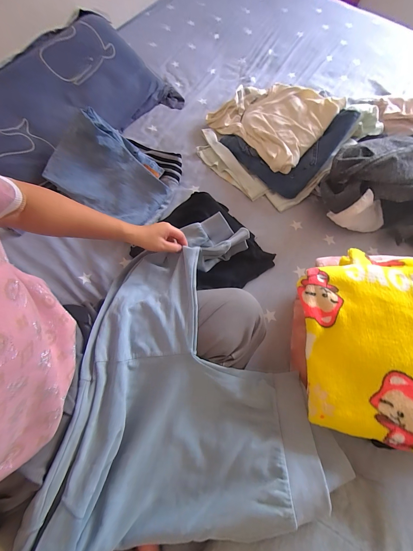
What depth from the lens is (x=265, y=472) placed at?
377 mm

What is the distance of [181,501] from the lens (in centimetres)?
40.5

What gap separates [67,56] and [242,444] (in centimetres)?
110.4

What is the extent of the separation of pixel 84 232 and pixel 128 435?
0.367m

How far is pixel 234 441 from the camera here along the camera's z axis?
0.415 meters

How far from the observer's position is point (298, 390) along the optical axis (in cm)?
45.5

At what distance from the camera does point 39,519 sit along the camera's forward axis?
1.155 ft

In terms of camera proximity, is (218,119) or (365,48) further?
(365,48)

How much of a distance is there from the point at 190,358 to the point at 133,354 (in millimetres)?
101

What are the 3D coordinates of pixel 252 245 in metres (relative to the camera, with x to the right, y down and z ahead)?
(0.114, -0.076, 0.612)

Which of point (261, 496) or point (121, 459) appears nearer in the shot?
point (261, 496)

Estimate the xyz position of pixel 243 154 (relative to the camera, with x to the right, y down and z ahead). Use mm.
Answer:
(104, -341, 690)

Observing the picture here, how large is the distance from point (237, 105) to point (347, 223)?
1.630ft

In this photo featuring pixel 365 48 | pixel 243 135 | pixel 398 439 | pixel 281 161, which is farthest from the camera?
pixel 365 48

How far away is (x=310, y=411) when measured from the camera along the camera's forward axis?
0.386 m

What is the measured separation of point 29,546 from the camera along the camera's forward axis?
353mm

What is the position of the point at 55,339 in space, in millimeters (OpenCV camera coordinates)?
(-215, 91, 349)

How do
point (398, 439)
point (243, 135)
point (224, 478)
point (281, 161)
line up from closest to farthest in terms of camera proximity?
point (398, 439) → point (224, 478) → point (281, 161) → point (243, 135)

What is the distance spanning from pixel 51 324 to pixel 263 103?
79.9 centimetres

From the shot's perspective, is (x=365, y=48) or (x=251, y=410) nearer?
(x=251, y=410)

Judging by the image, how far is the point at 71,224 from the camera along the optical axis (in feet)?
1.424

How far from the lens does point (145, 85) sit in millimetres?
788

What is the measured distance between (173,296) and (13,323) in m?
0.257
